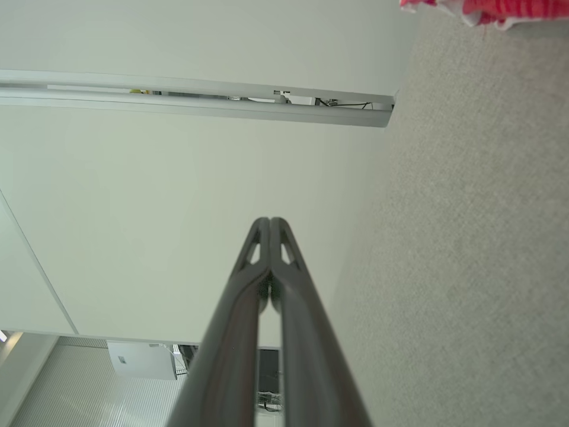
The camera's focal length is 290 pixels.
* **pixel (169, 233) depth estimate (centimetres):** 84.7
* **pixel (504, 300) depth value (centimetres):** 15.9
* **depth at pixel (90, 251) (centimetres):** 87.9
